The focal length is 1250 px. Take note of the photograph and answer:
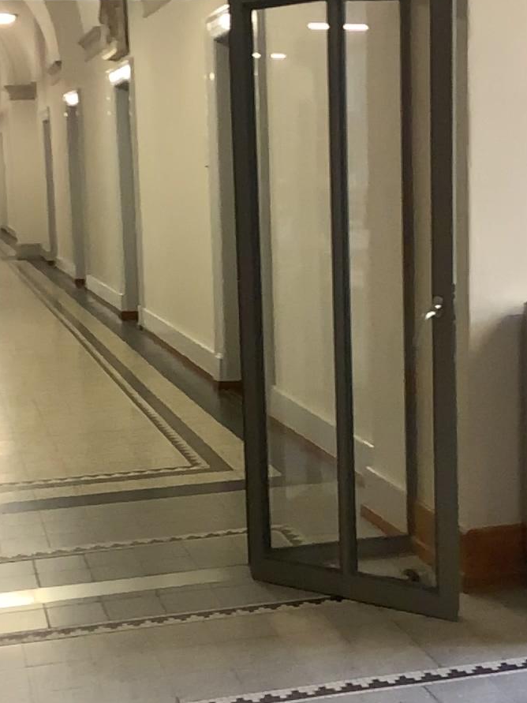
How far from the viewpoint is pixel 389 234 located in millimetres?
4860

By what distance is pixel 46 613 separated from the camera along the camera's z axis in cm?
427

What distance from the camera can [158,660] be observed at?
12.6 ft

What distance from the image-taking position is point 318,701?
3526 millimetres

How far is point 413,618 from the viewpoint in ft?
13.6

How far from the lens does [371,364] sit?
501 centimetres

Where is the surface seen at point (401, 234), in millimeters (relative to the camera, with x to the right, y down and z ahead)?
(516, -440, 4728)

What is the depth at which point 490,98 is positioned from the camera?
4.24 meters

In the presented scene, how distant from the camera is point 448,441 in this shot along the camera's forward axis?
441 centimetres

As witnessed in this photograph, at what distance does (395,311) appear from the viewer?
4856mm
